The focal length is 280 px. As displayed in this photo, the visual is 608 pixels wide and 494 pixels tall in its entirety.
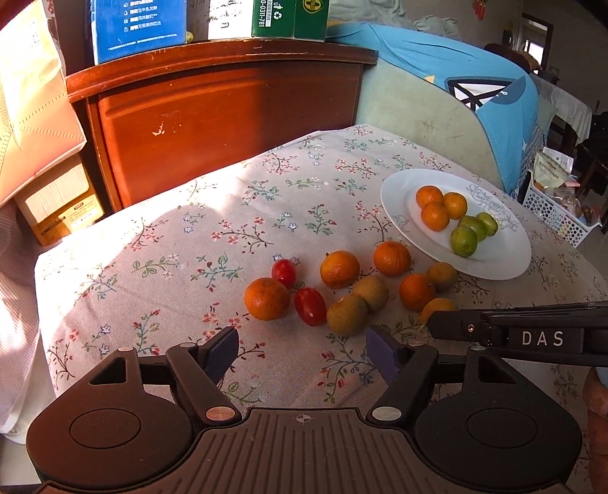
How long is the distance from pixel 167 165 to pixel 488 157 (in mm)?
473

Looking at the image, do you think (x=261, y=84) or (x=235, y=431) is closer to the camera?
(x=235, y=431)

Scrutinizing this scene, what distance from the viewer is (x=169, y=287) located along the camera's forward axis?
8.34 inches

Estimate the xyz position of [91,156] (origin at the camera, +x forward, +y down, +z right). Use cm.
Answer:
(30.6, -15.5, -31.2)

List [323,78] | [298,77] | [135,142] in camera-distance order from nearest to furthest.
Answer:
[135,142]
[298,77]
[323,78]

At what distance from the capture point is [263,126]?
373 millimetres

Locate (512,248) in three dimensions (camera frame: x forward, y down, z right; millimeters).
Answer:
(272, -17, 246)

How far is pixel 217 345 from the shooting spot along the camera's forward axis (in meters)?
0.12

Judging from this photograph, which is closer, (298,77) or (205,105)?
(205,105)

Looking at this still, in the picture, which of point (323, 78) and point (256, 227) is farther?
point (323, 78)

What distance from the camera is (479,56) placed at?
289 millimetres

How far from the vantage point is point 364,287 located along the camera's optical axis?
0.668 ft

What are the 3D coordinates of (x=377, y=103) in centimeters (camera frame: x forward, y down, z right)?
(46.9, -30.5, 13.8)

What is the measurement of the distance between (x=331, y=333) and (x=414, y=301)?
0.07 meters

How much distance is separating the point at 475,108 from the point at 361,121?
0.24 metres

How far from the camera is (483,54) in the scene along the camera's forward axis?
28.6 centimetres

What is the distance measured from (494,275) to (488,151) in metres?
0.26

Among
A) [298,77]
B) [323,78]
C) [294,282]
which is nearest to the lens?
[294,282]

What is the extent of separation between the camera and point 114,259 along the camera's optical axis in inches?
8.86

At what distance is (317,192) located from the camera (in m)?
0.33

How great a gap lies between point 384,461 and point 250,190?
0.31 m

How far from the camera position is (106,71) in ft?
0.56

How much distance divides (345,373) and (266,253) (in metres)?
0.13
